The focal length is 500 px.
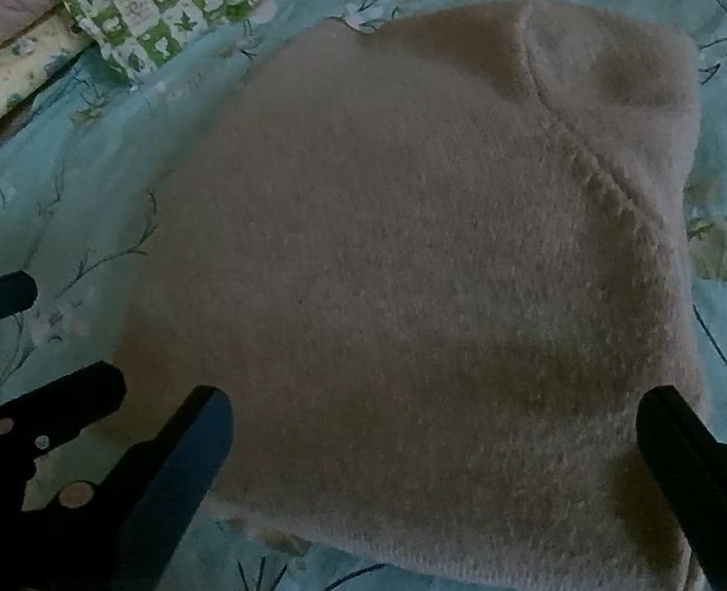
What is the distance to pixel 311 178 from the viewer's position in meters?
0.194

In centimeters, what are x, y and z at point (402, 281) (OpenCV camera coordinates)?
(1.2, -0.4, 15.7)

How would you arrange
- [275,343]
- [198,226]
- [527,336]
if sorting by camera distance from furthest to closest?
1. [198,226]
2. [275,343]
3. [527,336]

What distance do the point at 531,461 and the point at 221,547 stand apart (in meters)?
0.128

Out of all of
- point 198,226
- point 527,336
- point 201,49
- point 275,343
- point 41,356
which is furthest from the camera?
point 201,49

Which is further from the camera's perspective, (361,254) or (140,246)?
(140,246)

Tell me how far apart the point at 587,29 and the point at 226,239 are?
0.613 ft

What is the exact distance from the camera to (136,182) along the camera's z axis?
1.180ft

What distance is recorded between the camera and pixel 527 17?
8.19 inches

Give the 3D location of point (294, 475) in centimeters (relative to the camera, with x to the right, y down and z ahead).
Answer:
(-2.2, 5.5, 14.8)

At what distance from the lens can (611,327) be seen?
4.87 inches

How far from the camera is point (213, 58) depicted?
45.3 cm

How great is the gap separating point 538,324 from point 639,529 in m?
0.063

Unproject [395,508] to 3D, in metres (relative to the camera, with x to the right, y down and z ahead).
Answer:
(0.007, 0.060, 0.133)

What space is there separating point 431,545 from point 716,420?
0.349 feet

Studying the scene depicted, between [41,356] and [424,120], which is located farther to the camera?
[41,356]

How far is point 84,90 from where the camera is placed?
53.1 centimetres

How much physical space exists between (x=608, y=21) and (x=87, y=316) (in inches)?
13.16

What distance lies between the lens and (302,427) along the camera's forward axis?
153 mm

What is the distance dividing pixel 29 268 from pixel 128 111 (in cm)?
20.3

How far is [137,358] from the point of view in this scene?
0.193 m

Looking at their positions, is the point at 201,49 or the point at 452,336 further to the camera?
the point at 201,49

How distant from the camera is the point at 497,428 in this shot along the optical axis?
131 mm
